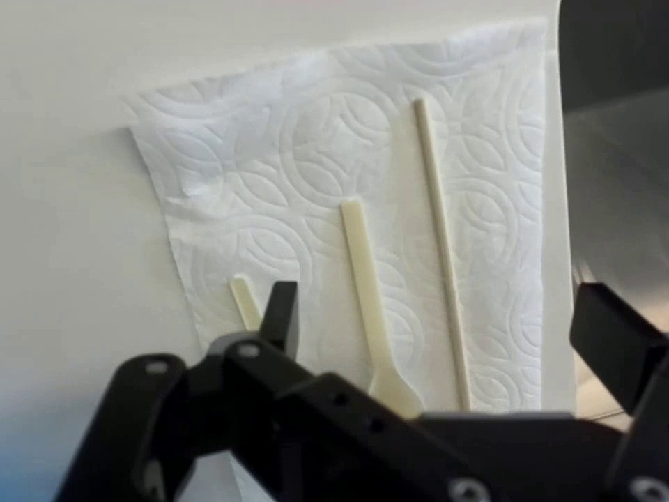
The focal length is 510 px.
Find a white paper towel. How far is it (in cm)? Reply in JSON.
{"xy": [277, 140], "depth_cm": 22.5}
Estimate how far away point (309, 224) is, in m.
0.242
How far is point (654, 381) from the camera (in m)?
0.097
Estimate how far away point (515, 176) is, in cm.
24.5
